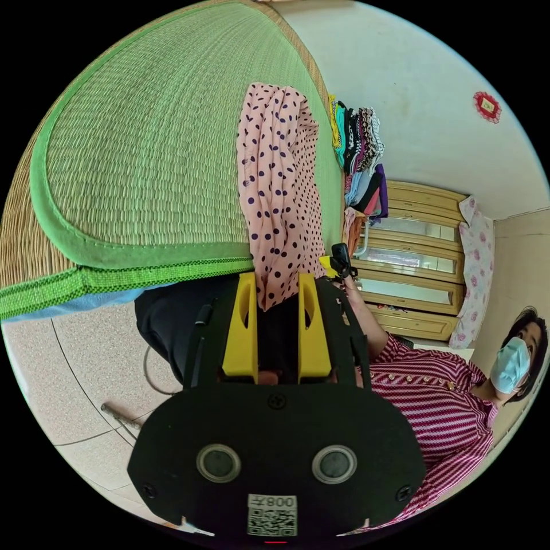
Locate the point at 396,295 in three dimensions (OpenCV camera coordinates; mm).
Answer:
(1426, 198, 1613)

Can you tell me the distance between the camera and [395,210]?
148.7cm

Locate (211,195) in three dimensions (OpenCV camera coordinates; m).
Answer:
(-0.062, -0.079, 0.131)

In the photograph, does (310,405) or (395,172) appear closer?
(310,405)

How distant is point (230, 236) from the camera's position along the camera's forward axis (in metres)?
0.16

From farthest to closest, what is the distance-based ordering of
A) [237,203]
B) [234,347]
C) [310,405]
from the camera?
[237,203] > [234,347] > [310,405]

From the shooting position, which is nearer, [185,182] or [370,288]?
[185,182]

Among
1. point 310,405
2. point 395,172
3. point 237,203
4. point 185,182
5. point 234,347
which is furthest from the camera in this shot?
point 395,172

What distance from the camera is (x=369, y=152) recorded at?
0.61 metres

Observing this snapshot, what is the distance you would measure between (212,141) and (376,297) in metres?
2.05

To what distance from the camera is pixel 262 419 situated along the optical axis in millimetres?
41

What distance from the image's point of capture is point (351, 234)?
1473mm

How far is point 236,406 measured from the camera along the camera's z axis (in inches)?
1.74

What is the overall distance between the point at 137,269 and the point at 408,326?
7.671ft

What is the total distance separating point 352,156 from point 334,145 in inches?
4.73

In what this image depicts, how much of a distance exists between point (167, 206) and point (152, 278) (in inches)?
2.17

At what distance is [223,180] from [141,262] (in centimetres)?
11.0

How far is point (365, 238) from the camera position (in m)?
1.63

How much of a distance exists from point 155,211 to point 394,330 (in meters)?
2.33

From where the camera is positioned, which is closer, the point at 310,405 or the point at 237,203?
the point at 310,405

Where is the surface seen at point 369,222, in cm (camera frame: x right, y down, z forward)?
(106.5, -66.0, 162.1)

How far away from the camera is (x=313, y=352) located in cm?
6.9

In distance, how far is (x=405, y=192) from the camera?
138.4 cm
